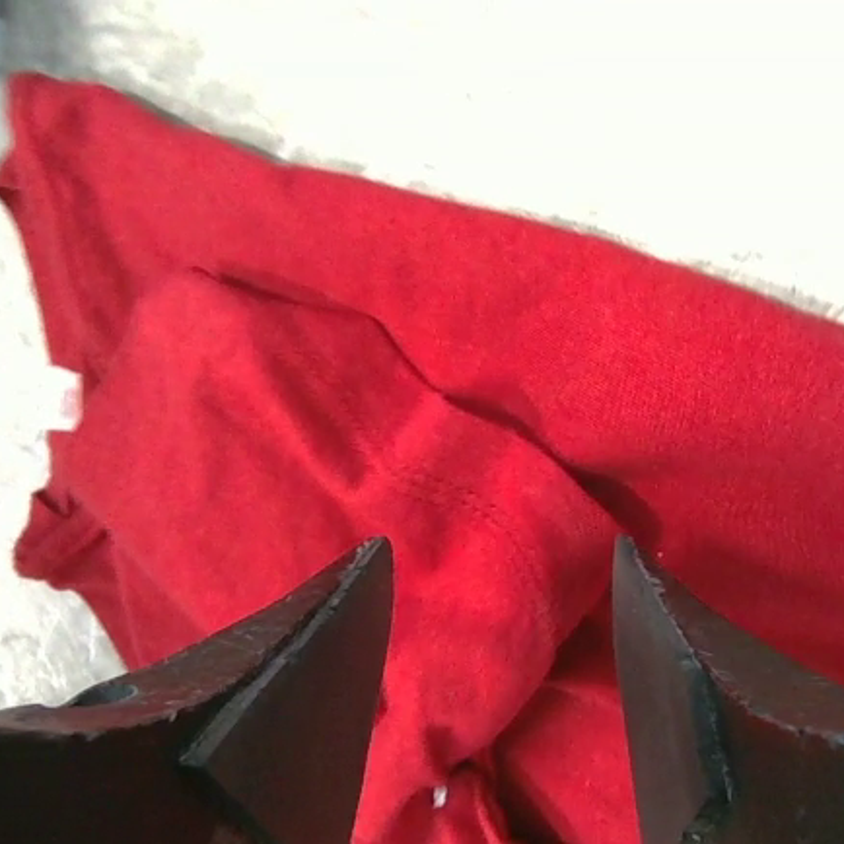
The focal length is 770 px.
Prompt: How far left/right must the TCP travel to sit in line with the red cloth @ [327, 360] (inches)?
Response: left 1.9 in

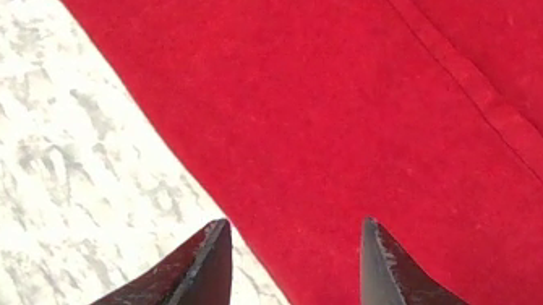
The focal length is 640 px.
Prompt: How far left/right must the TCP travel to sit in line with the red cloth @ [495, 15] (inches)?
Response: right 2.9 in

